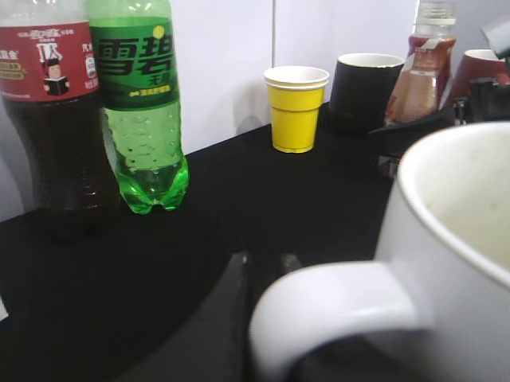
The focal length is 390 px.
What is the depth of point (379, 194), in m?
0.359
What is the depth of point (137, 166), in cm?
31.5
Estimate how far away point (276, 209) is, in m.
0.337
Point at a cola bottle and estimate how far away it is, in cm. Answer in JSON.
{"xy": [49, 111], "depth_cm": 25.3}
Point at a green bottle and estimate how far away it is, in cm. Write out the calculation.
Location: (136, 103)
Edges: (103, 108), (179, 100)
Apparent size = √((179 − 103)² + (108 − 100)²) = 76 px
Physical size ≈ 5.6 cm
Depth = focal length × physical size ÷ apparent size = 390 × 5.6 ÷ 76 = 28.7 cm
